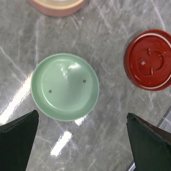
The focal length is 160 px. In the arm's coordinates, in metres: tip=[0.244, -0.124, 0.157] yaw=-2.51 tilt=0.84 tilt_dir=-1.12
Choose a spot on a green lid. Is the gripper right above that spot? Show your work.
Green lid: pixel (65, 87)
Where the gripper would land: (70, 102)
Gap right in the image ≈ -0.009 m
Gap up in the image ≈ 0.028 m
Image right, in the arm's axes = (cos(yaw), sin(yaw)) = (cos(-2.51), sin(-2.51)) = (-0.807, -0.590)
Image up, in the arm's axes = (-sin(yaw), cos(yaw)) = (0.590, -0.807)
Move = gap right × image right + gap up × image up = -0.009 × (-0.807, -0.590) + 0.028 × (0.590, -0.807) = (0.024, -0.017) m
Target = tip + move = (0.244, -0.124) + (0.024, -0.017) = (0.268, -0.141) m
Distance to move = √(0.024² + (-0.017)²) = 0.029 m
Lined up (within 0.02 m)? 0.029 ≥ 0.02, so no
